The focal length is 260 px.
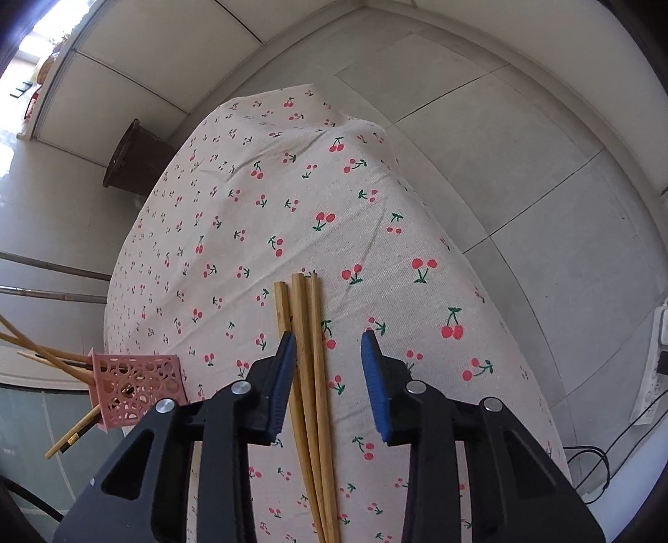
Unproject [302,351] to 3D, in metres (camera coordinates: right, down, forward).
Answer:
(-0.017, 0.047, 0.157)

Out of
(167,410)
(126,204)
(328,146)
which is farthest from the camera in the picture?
(126,204)

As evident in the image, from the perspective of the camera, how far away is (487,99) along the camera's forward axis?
0.359m

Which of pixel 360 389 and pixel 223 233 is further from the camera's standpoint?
pixel 223 233

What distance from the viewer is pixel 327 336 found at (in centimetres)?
15.7

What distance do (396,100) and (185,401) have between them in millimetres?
642

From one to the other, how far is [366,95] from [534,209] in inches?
17.48

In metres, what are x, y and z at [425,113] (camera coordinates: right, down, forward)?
(0.195, -0.330, 0.422)

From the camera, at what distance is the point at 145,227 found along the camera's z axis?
1.034 feet

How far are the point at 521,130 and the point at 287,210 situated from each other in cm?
47.2

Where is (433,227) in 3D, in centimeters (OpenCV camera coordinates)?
(6.3, -2.9, 14.6)

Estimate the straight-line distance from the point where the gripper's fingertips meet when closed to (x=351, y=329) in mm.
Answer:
25

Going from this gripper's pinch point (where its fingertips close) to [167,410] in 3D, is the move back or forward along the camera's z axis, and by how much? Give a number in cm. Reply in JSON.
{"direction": "back", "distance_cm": 6.9}

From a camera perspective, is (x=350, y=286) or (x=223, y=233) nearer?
(x=350, y=286)

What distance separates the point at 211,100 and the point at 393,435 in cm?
113.9

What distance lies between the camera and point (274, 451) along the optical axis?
0.523 ft

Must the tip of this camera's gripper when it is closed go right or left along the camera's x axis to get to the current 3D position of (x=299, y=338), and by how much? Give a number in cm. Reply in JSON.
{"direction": "left", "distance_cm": 2.0}

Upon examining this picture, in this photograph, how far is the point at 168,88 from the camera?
0.616 meters

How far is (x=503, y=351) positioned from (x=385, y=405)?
0.278 feet

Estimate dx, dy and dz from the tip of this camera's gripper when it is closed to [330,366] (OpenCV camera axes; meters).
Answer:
(-0.001, 0.019, 0.023)

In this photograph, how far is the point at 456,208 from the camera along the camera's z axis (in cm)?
37.4

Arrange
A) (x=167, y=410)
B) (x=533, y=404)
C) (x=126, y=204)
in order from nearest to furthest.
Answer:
(x=167, y=410)
(x=533, y=404)
(x=126, y=204)

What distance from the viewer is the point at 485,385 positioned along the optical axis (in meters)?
0.109

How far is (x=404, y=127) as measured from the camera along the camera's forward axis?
43.9 centimetres

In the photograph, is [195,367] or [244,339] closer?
[244,339]

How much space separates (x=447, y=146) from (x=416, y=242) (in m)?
0.372

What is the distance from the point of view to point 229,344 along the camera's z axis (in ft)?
0.642
